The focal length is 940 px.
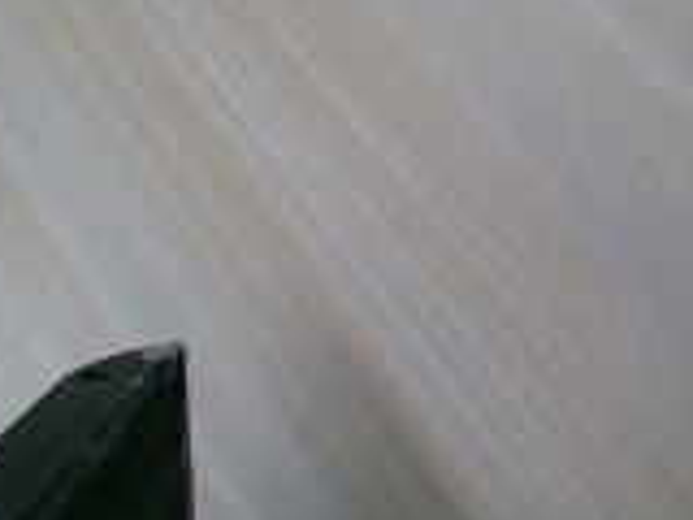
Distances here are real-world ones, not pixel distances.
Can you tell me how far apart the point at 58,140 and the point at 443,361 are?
0.068m

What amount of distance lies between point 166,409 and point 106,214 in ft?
0.187

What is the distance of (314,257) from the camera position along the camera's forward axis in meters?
0.132

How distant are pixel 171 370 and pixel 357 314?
0.133 feet

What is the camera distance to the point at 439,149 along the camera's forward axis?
0.133 meters

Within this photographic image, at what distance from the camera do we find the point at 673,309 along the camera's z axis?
0.119 m

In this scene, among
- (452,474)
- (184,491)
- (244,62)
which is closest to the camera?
(184,491)

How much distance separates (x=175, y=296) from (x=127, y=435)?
54mm

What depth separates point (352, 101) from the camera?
0.138 m

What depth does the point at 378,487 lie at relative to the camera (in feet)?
0.395

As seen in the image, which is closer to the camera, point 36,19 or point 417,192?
point 417,192

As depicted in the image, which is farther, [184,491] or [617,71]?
[617,71]

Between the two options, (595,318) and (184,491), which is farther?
(595,318)

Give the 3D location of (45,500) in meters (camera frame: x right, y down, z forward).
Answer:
(-0.022, 0.018, 0.069)

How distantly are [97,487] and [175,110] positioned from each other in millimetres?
79

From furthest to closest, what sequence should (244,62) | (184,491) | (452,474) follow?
(244,62) > (452,474) > (184,491)

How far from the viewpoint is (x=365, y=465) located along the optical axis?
0.122 meters

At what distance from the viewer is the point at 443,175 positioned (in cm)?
13.2

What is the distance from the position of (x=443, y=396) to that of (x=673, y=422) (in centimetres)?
3.0

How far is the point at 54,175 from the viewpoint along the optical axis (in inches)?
5.70

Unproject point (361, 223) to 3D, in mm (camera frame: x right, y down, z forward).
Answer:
(2, -5, 132)

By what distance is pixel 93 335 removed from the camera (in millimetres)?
135

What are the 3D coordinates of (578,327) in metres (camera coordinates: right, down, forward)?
(0.031, 0.009, 0.121)
